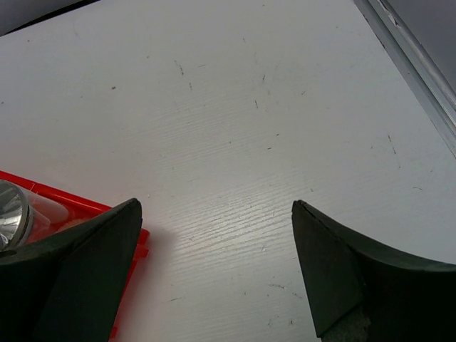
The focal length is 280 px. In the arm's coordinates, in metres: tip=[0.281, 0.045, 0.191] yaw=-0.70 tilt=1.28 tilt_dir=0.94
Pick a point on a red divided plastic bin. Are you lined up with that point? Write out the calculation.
Red divided plastic bin: pixel (87, 208)
Spot straight below the gripper: (254, 250)
Offset right in the image: about -0.160 m
Offset up in the image: about 0.034 m
Image right, in the arm's axes = (cos(yaw), sin(yaw)) = (cos(-0.70), sin(-0.70)) = (0.765, -0.644)
Image up, in the arm's axes = (-sin(yaw), cos(yaw)) = (0.644, 0.765)
Move = offset right * image right + offset up * image up = -0.160 * (0.765, -0.644) + 0.034 * (0.644, 0.765) = (-0.101, 0.129) m
New position = tip + move = (0.281, 0.045) + (-0.101, 0.129) = (0.180, 0.174) m
Length of the move = sqrt((-0.101)^2 + 0.129^2) = 0.164 m
Lined up (within 0.02 m)? 0.164 >= 0.02, so no
